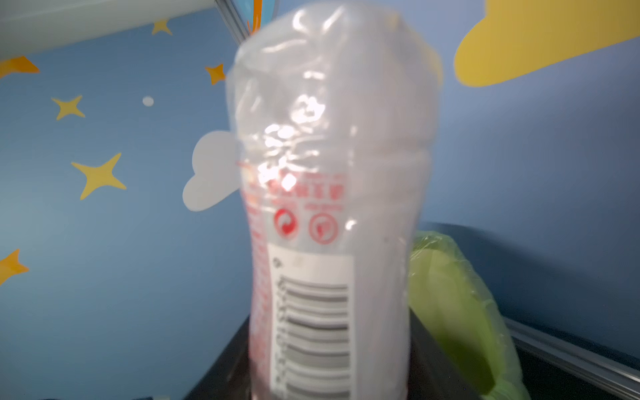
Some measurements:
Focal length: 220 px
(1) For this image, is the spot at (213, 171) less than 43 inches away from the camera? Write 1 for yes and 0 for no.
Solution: 1
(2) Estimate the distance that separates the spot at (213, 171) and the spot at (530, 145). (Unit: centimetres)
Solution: It comes to 63.7 centimetres.
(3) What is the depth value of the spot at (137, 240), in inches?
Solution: Its depth is about 20.4 inches.
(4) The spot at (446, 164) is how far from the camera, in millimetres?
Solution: I'd estimate 379 millimetres.
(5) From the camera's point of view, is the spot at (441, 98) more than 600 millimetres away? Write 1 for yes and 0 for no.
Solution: 0
